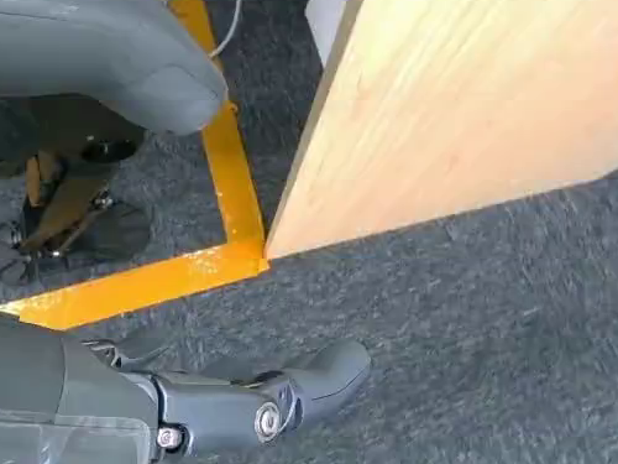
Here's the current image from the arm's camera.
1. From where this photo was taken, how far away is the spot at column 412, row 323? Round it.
The depth is 0.81 m.
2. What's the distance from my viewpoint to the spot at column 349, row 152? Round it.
Roughly 0.48 m from the viewpoint.
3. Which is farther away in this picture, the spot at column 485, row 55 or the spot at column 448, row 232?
The more distant is the spot at column 448, row 232.
